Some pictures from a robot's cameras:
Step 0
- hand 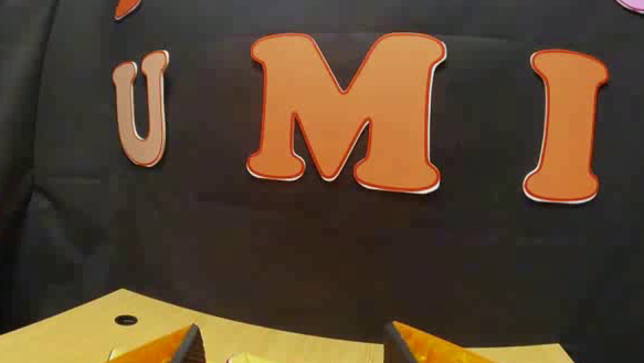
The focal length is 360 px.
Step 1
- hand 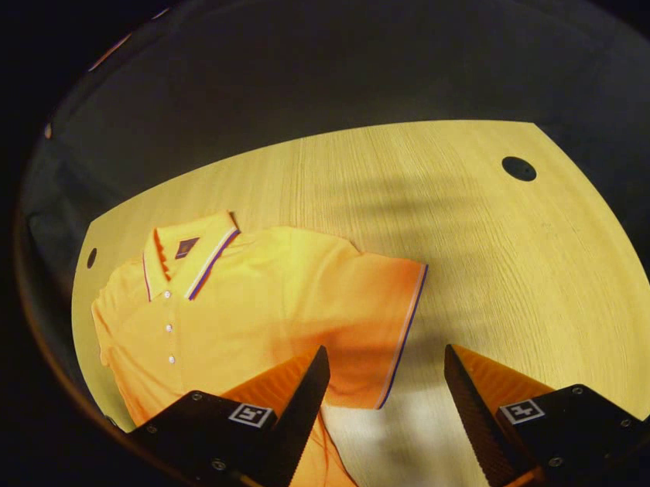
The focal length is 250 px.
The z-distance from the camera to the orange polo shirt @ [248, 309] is 217 millimeters.
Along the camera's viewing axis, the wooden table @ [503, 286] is 174 millimeters out.
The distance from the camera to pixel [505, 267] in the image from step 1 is 182 millimeters.
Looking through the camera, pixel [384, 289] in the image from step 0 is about 638 millimeters away.
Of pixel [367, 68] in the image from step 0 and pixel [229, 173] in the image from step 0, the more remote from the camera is pixel [229, 173] in the image from step 0.
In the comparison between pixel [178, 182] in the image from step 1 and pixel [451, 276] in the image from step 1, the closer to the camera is pixel [451, 276] in the image from step 1.
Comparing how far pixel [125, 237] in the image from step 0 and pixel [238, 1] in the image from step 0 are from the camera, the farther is pixel [125, 237] in the image from step 0.
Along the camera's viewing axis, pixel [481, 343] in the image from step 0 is 614 millimeters out.
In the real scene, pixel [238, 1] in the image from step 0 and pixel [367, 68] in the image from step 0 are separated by 311 millimeters, point to point.
